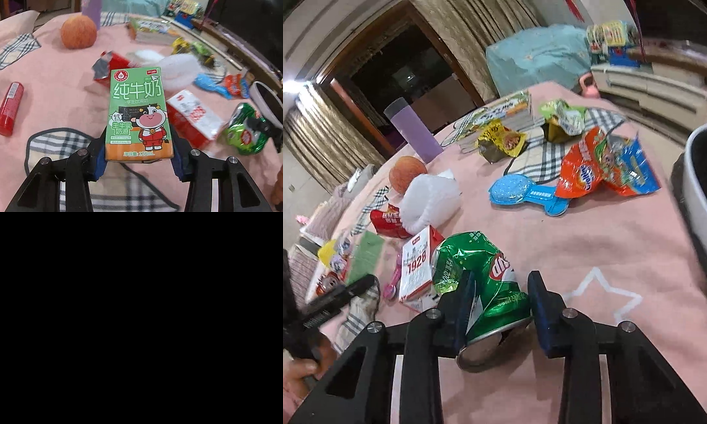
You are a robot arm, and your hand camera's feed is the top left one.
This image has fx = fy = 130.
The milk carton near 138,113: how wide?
Roughly 1.9 in

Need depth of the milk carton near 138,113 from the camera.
Roughly 4.1 in

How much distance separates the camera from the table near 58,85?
Roughly 7.8 in

